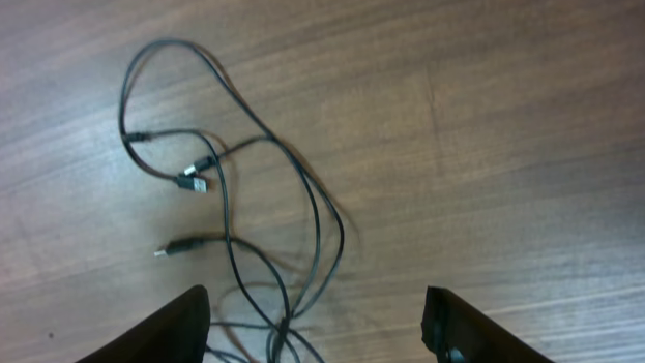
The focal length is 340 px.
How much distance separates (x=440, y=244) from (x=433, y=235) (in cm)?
1.0

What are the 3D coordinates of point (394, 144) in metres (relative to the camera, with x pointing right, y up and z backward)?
(0.063, 0.032, -0.292)

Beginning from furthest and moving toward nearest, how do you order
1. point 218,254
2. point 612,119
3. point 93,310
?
point 93,310
point 218,254
point 612,119

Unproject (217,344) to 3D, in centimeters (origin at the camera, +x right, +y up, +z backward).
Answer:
(-10.7, -16.8, -34.4)

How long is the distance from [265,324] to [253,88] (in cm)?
22.9

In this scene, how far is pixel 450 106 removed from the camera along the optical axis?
11.05 inches

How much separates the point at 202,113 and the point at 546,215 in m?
0.317

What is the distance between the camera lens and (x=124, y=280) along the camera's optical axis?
0.351m

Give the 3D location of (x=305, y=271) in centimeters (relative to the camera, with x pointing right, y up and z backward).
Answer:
(-1.6, -8.5, -31.9)

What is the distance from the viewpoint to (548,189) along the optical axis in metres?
0.277

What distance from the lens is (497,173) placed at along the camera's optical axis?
28.2cm

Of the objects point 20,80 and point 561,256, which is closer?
point 561,256

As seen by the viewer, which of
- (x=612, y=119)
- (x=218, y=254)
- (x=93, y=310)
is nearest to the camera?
(x=612, y=119)

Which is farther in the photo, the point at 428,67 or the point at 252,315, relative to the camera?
the point at 252,315

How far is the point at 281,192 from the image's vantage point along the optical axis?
1.026 feet

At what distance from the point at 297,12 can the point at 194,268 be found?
0.262 meters

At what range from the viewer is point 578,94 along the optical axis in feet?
0.869

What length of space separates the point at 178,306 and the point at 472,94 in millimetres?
274

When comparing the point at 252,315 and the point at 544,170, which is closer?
the point at 544,170

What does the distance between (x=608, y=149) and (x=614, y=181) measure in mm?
27

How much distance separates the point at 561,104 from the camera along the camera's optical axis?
26.8cm

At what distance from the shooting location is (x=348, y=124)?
295 mm

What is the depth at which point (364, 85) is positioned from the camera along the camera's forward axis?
28.9 centimetres
